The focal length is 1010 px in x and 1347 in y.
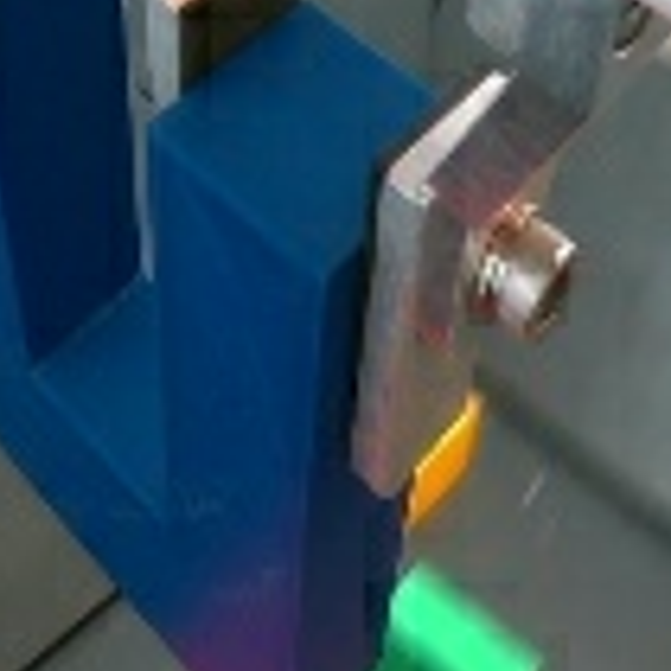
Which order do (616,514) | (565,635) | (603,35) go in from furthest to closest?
(616,514) > (565,635) > (603,35)

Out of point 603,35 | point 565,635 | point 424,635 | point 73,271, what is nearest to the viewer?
point 603,35

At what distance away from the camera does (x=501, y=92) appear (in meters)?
0.117

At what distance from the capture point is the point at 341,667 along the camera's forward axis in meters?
0.176

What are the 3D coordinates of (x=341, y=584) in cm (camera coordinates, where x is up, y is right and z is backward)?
(-3.0, 0.1, -16.0)

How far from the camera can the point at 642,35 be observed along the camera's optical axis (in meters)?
0.106

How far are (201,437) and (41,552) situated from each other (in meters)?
0.366

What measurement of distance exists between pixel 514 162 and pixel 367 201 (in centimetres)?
1.8

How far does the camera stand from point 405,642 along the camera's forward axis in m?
0.400

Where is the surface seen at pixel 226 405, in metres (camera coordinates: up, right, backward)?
(-0.008, -0.016, -0.143)

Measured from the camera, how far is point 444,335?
0.119 metres

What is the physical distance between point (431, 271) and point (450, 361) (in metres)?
0.016

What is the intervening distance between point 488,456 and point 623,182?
16.1 cm

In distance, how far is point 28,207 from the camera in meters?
0.178

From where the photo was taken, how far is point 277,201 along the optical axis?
0.125 m

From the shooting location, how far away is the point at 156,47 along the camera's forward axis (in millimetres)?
134

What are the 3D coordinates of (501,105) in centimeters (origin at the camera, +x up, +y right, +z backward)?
(1.9, 1.8, -11.7)

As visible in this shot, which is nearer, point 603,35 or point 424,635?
point 603,35

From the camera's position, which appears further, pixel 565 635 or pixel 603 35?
pixel 565 635

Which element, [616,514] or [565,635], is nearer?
[565,635]

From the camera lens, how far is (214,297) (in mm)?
134

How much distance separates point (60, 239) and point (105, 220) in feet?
0.035
